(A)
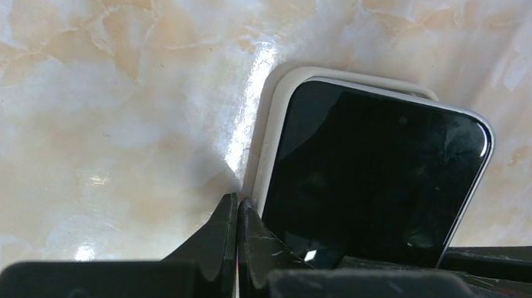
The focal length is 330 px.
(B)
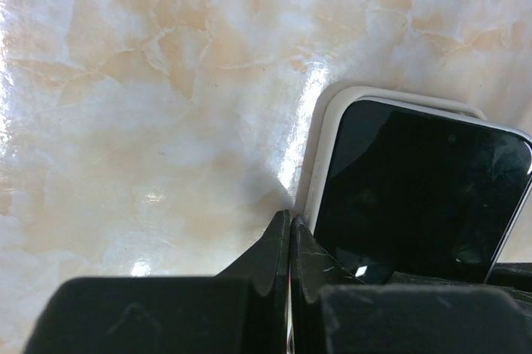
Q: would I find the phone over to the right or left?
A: right
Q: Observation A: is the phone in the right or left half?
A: right
